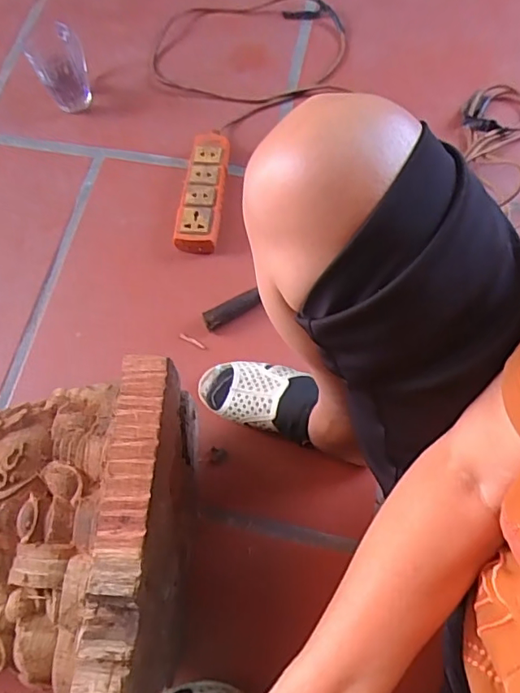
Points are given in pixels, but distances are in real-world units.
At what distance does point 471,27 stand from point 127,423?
96.8 cm

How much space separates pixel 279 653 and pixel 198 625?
95 mm

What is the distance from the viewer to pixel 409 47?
975 millimetres

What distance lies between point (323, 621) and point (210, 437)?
1.180 feet

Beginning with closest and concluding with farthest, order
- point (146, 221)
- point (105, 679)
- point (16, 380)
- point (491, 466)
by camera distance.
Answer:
point (491, 466) → point (105, 679) → point (16, 380) → point (146, 221)

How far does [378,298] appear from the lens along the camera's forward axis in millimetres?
276

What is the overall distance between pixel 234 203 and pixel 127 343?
271mm

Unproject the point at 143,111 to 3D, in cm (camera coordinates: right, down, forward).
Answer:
(-21.2, -42.7, 92.3)

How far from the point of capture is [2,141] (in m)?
0.877

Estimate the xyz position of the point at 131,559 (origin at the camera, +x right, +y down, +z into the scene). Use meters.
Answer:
(-0.103, 0.171, 0.405)

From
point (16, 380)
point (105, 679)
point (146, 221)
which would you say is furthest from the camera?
point (146, 221)

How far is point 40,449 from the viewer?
0.468 m

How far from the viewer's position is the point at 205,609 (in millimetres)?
586

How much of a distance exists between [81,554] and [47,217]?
567 mm

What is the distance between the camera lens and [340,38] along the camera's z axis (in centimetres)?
92.2

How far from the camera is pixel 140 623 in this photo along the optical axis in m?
0.407

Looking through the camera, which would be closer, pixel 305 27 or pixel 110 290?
pixel 110 290

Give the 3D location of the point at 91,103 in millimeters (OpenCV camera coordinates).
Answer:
(-299, -432, 899)

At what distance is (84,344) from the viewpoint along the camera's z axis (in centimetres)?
71.7

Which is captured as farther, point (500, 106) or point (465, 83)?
point (465, 83)

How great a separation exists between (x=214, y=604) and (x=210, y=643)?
0.039 metres

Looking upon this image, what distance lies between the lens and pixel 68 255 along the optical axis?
30.78 inches

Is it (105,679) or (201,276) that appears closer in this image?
(105,679)
